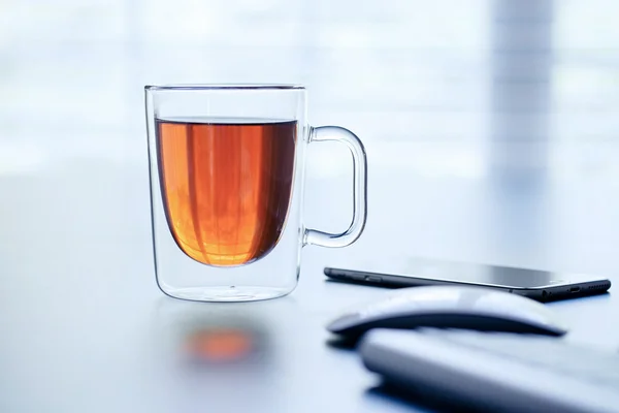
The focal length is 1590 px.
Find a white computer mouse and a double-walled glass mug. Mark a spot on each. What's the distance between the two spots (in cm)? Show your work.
White computer mouse: at (451, 313), depth ≈ 65.4 cm
Double-walled glass mug: at (236, 188), depth ≈ 76.6 cm
Offset in the image plane ≈ 10.7 cm
Depth offset = 76.6 - 65.4 = 11.2 cm
Distance = sqrt(offset in the image plane^2 + depth offset^2) = sqrt(10.7^2 + 11.2^2) = 15.5 cm
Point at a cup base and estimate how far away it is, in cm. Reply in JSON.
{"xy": [227, 293], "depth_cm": 77.3}
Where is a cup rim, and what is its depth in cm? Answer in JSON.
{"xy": [219, 86], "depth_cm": 75.2}
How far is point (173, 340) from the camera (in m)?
0.69
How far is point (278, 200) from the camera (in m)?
0.78
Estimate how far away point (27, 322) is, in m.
0.71
